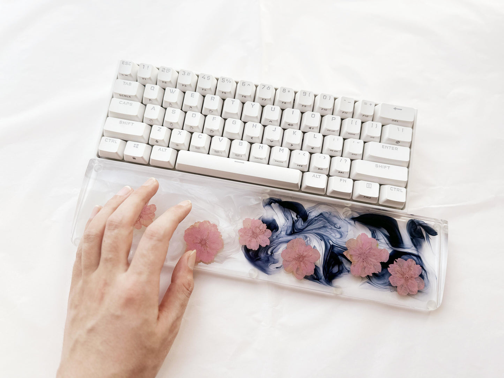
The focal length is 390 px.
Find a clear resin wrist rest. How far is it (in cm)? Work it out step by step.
Position in the image: (291, 234)
Opposite edges: (82, 186), (442, 272)
Size in pixels = √((442 − 82)² + (272 − 186)²) = 370 px
Actual size ≈ 34.8 cm
Distance from the camera = focal length × actual size ÷ size in pixels = 390 × 34.8 ÷ 370 = 36.7 cm
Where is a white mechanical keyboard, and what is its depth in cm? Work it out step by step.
Position in the image: (259, 133)
Opposite edges: (110, 108), (407, 159)
Size in pixels = √((407 − 110)² + (159 − 108)²) = 301 px
Actual size ≈ 28.2 cm
Distance from the camera = focal length × actual size ÷ size in pixels = 390 × 28.2 ÷ 301 = 36.5 cm
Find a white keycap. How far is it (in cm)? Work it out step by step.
Position in the image: (239, 169)
Opposite edges: (177, 159), (300, 181)
Size in pixels = √((300 − 177)² + (181 − 159)²) = 125 px
Actual size ≈ 11.6 cm
Distance from the camera = focal length × actual size ÷ size in pixels = 390 × 11.6 ÷ 125 = 36.2 cm
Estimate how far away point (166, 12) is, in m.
0.437
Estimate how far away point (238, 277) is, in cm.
37.4
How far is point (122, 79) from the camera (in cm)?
37.4
